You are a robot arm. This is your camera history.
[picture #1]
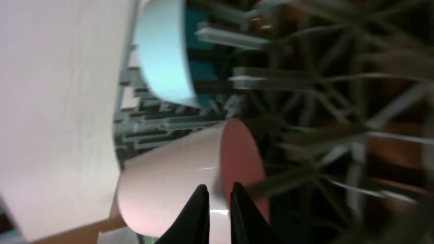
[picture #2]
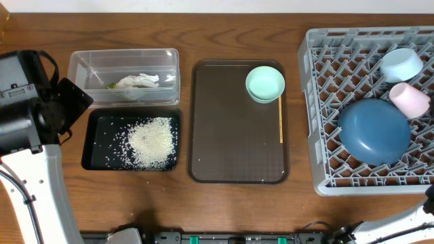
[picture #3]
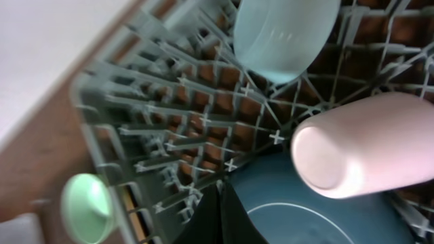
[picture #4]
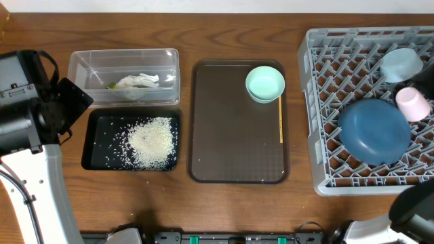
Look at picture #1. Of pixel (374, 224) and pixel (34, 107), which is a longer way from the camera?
pixel (34, 107)
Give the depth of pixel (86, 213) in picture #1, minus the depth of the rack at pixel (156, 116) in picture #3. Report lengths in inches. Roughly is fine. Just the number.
28
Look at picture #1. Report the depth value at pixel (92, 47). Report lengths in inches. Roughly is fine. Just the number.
17
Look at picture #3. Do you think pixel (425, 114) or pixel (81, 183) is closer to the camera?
pixel (425, 114)
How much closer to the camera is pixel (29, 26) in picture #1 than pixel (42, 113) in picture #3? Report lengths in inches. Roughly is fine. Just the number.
6
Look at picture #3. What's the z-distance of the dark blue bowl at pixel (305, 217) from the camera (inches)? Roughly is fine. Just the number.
7
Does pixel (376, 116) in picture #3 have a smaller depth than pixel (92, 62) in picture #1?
Yes
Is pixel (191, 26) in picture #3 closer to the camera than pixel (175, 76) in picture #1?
No
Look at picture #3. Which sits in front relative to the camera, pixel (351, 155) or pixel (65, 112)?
pixel (351, 155)
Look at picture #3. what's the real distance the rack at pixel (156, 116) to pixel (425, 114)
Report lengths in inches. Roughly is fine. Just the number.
13
